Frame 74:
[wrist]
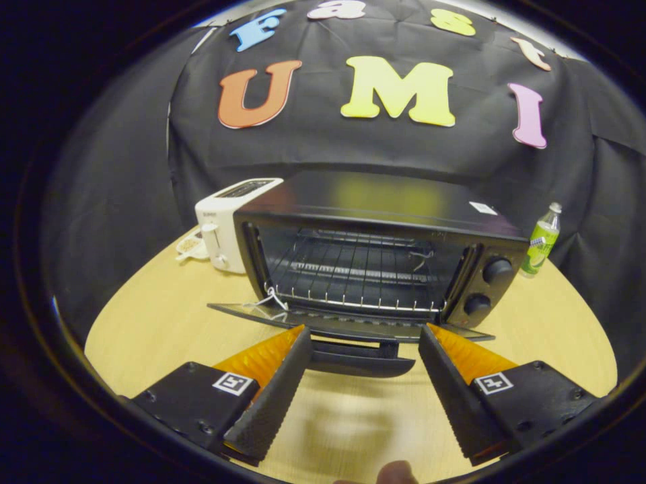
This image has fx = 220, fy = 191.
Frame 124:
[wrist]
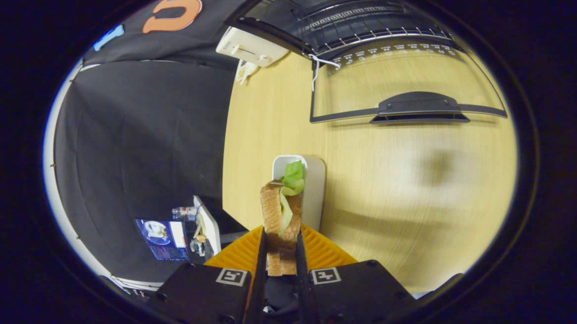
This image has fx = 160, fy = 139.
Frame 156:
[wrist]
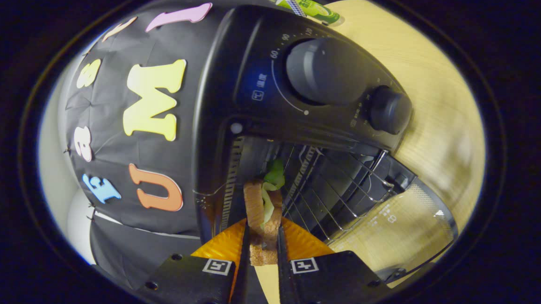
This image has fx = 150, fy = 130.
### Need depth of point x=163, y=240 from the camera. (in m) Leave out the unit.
0.619

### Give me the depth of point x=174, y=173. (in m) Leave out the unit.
0.582

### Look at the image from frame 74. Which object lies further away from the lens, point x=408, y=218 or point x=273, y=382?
point x=408, y=218

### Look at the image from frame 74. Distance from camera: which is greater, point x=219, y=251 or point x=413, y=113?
point x=413, y=113

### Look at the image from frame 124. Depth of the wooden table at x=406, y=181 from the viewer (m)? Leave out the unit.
0.155

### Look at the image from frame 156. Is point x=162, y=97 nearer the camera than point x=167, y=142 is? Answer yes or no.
yes

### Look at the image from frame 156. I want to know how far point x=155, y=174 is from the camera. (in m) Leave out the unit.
0.554

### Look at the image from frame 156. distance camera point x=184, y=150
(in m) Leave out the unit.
0.562

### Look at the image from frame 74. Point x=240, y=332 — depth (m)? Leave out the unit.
0.296

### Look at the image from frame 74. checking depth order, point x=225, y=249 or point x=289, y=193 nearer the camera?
point x=289, y=193

